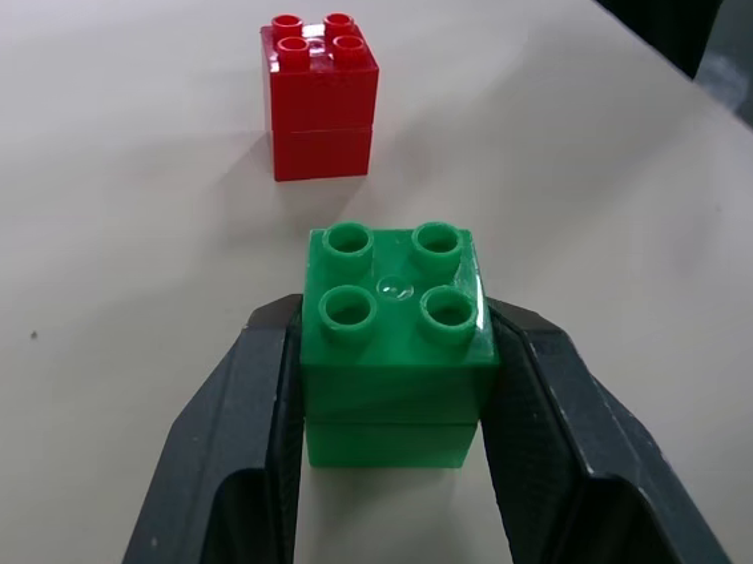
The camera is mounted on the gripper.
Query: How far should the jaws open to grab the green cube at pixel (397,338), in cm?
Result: approx. 2.9 centimetres
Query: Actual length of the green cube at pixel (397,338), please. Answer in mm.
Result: approx. 46 millimetres
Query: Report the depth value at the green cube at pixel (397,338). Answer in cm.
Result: approx. 8.0 centimetres
